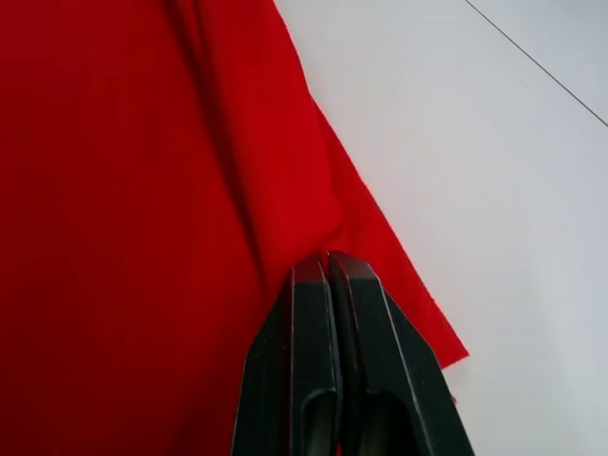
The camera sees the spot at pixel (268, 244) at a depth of 10 centimeters.
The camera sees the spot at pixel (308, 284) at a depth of 7 centimeters.
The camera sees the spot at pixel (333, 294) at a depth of 7 centimeters.
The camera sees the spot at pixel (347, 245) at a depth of 10 centimeters.
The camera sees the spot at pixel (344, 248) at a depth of 10 centimeters.
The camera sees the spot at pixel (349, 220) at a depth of 11 centimeters.
